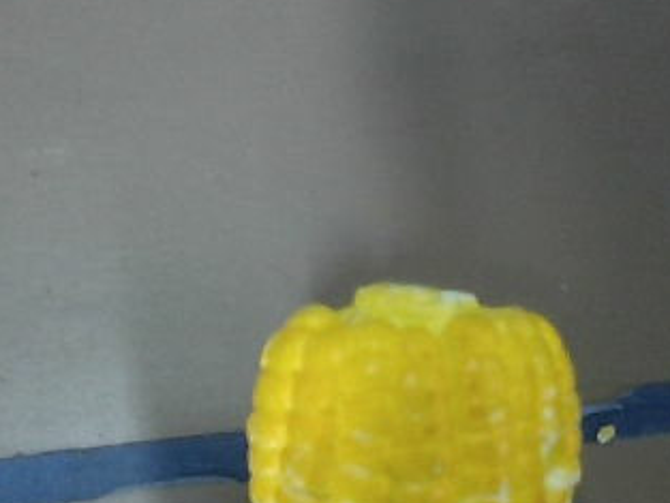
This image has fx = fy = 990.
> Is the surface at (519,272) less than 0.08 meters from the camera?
Nope
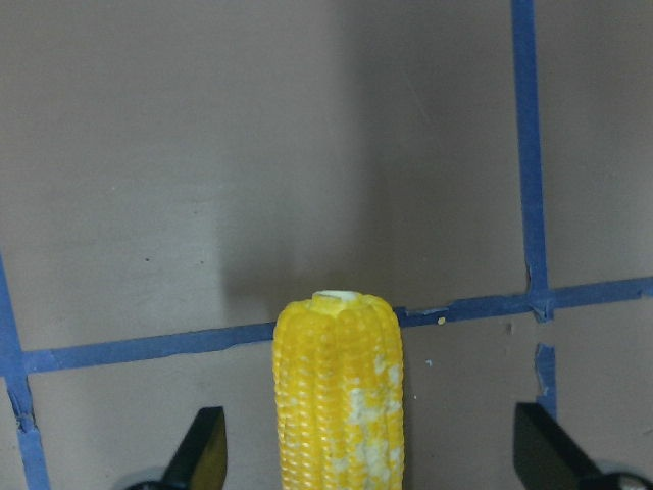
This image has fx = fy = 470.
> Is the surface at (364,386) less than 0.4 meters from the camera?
Yep
